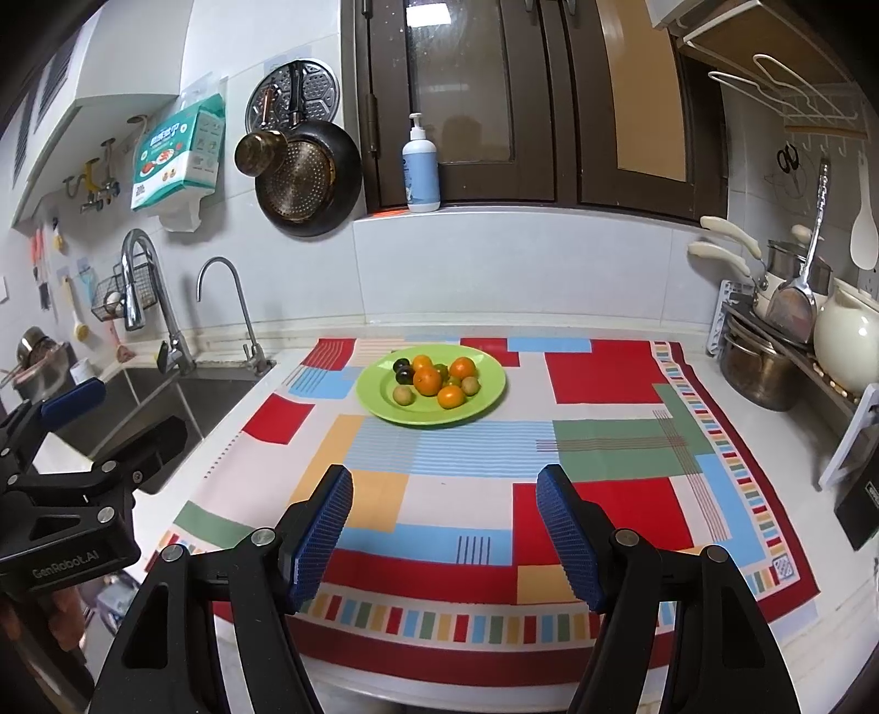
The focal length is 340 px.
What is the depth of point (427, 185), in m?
0.508
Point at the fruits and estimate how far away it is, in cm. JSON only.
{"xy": [437, 379], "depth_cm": 46.8}
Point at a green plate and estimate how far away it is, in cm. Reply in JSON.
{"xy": [489, 393], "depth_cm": 46.0}
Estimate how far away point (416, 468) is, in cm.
36.8
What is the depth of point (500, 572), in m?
0.252
